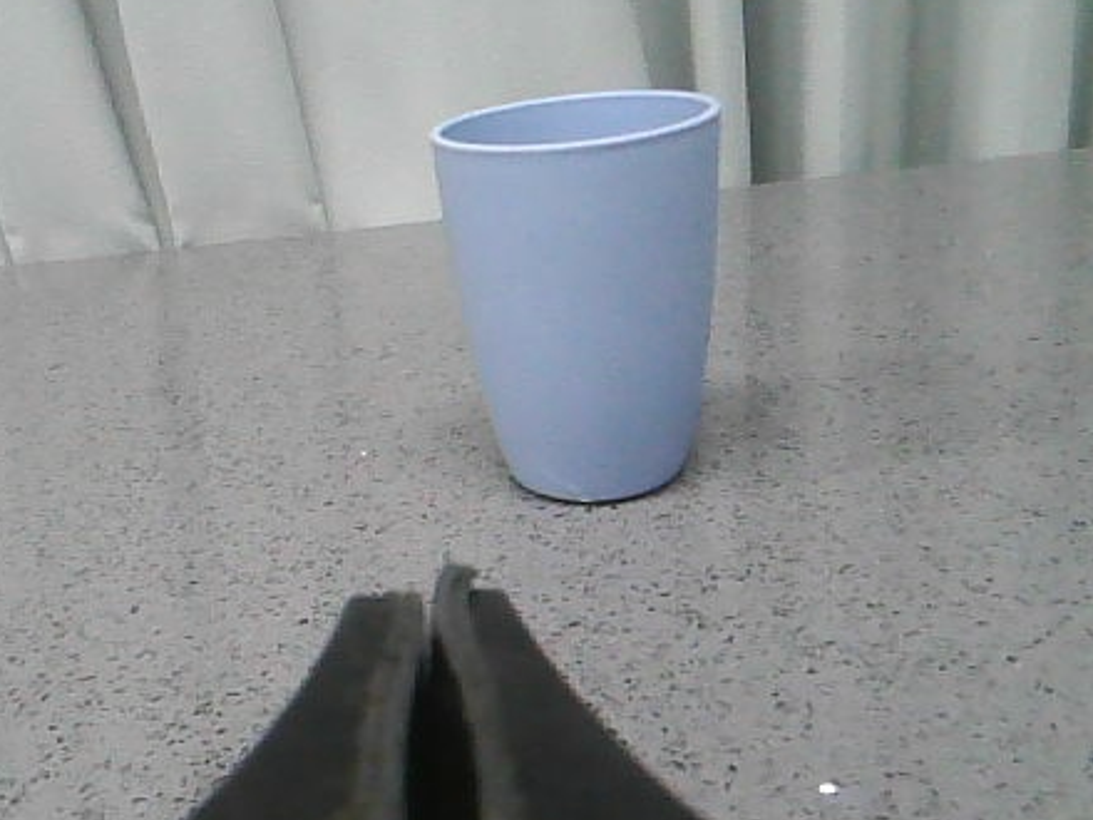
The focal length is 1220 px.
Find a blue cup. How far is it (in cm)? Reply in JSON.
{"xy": [580, 197], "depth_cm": 30.1}
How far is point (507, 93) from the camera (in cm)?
63.0
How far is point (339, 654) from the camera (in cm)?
9.7
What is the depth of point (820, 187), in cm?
65.0
